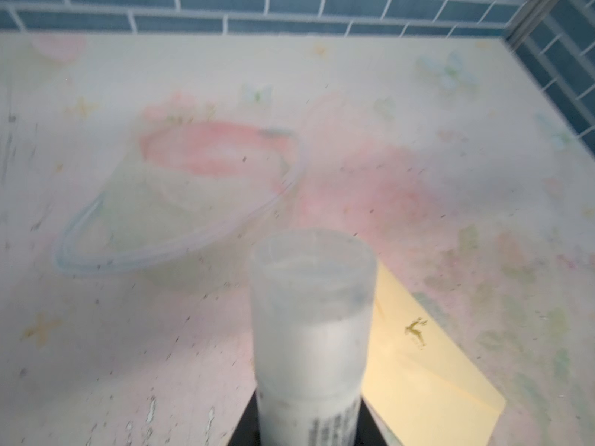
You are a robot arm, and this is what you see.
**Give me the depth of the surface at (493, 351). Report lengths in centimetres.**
Roughly 26.1 cm.

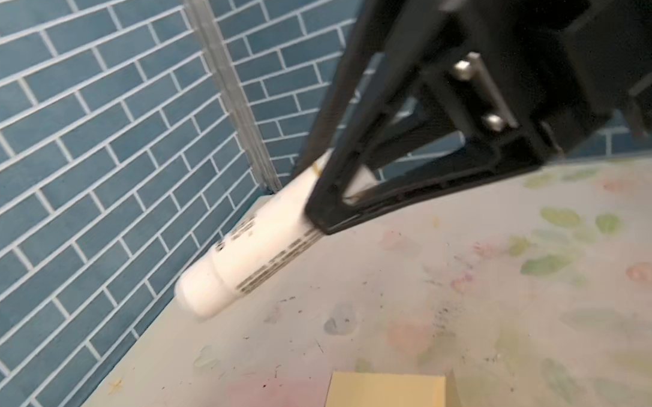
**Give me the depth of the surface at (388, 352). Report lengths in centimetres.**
Roughly 43.3 cm.

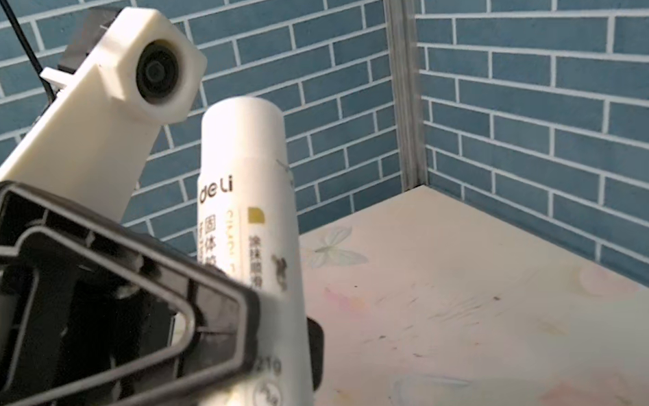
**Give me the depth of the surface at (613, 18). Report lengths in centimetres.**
Roughly 50.9 cm.

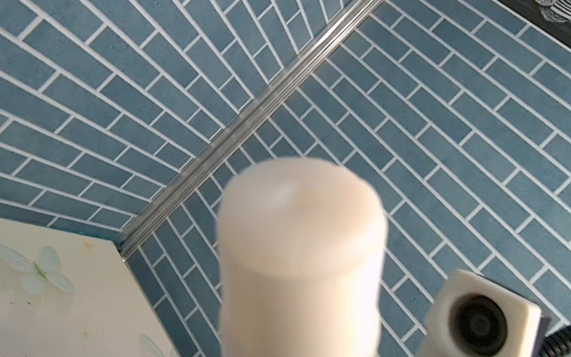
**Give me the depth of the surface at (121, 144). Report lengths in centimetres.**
Roughly 68.8 cm.

